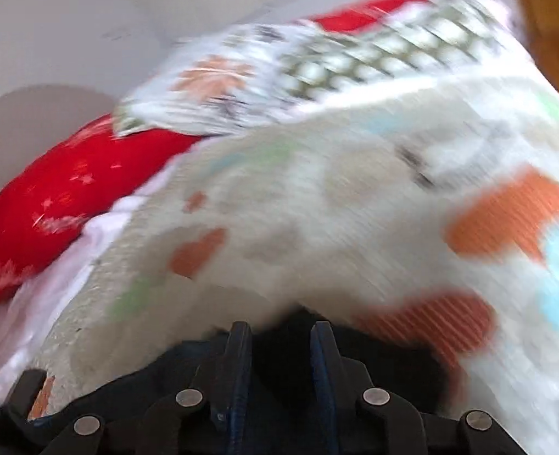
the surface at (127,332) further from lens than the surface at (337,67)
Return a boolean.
False
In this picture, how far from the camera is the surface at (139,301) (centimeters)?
Around 39.8cm
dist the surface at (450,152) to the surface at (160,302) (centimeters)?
Around 35.9cm
